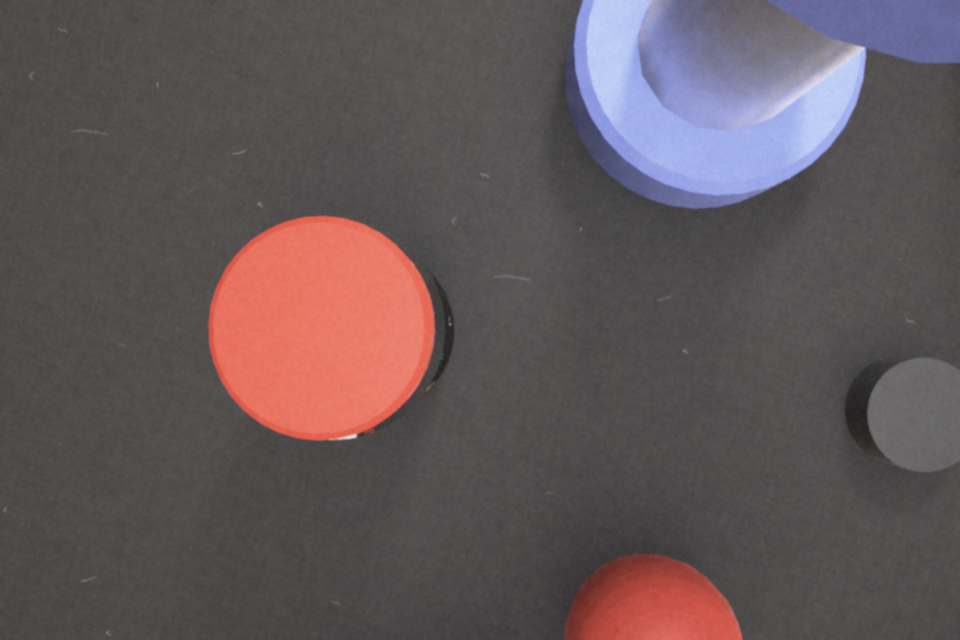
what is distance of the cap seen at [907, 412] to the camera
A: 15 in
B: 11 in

B

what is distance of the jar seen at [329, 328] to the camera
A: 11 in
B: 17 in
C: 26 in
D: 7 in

D

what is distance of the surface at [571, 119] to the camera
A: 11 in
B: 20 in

A

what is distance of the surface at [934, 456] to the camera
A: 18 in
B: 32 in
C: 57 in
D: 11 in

D

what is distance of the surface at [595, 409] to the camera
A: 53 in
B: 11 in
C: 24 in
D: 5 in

B

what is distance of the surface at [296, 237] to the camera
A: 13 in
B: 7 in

B

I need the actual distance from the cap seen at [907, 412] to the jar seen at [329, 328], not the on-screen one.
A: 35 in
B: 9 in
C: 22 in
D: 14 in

B

